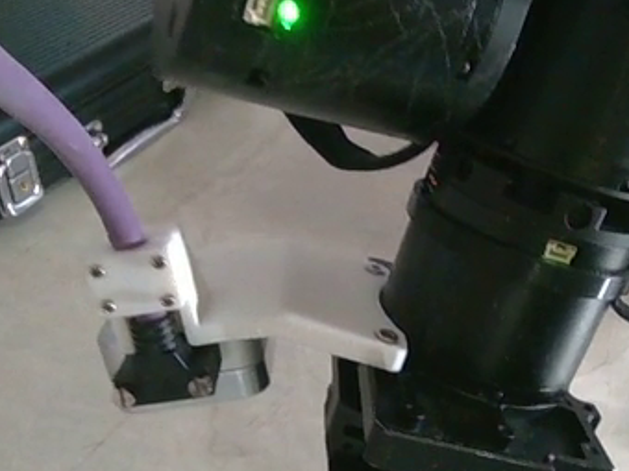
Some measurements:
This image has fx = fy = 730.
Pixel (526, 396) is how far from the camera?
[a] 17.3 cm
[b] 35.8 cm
a
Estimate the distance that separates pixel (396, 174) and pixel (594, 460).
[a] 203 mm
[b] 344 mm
b
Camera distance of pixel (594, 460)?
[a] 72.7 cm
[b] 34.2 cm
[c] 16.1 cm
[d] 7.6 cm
c
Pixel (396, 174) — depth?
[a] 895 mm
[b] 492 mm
b
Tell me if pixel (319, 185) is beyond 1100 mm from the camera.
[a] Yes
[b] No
b
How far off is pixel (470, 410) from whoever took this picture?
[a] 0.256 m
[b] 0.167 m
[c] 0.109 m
b
